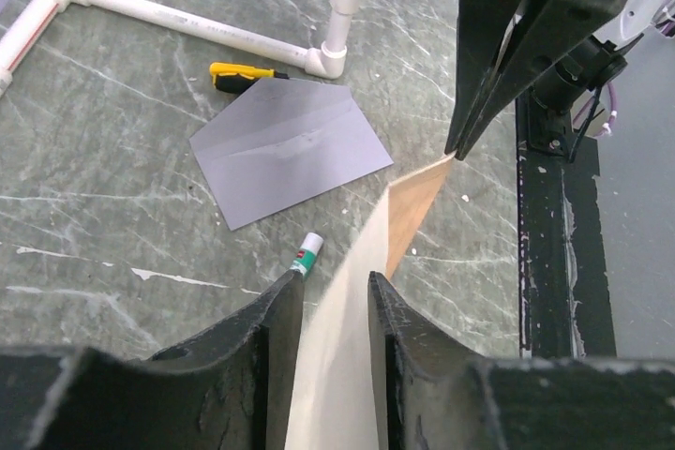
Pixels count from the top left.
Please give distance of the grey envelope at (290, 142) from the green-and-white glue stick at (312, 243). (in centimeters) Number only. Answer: 13.5
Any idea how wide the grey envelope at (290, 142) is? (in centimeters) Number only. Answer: 22.0
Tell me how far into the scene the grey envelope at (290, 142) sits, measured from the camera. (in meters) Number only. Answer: 0.496
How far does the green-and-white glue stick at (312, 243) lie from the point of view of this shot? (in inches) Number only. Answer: 17.5
